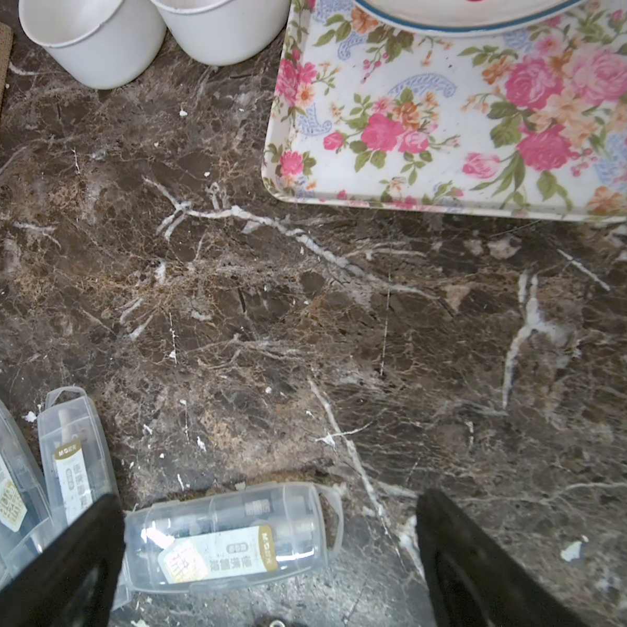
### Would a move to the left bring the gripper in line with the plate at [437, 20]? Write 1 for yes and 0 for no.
0

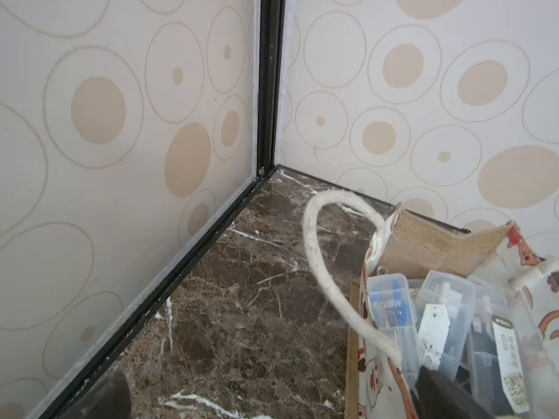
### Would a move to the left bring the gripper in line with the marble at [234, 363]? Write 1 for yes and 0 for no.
1

